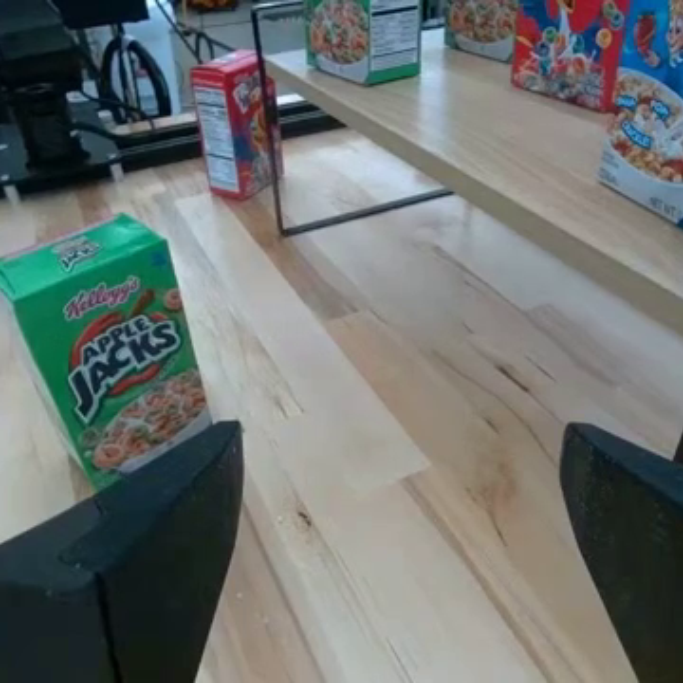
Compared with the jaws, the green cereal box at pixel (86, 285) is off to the left.
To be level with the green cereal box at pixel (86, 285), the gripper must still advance 0.16 metres.
